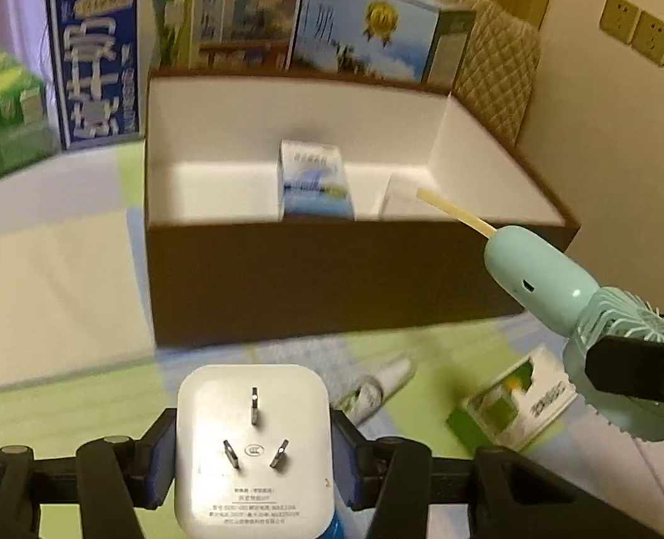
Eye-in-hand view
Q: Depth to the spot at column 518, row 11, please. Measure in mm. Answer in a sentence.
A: The estimated depth of the spot at column 518, row 11 from the camera is 834 mm.
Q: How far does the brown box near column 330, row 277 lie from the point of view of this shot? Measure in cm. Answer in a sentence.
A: The distance from the camera to the brown box near column 330, row 277 is 31.5 cm.
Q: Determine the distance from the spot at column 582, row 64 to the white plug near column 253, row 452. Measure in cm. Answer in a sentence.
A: The direct distance between the spot at column 582, row 64 and the white plug near column 253, row 452 works out to 104.2 cm.
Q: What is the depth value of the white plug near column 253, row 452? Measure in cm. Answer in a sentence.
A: The white plug near column 253, row 452 has a depth from the camera of 13.0 cm.
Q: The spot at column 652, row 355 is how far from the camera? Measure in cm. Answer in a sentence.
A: The spot at column 652, row 355 appears at a camera distance of 11.7 cm.
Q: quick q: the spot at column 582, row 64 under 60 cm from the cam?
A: no
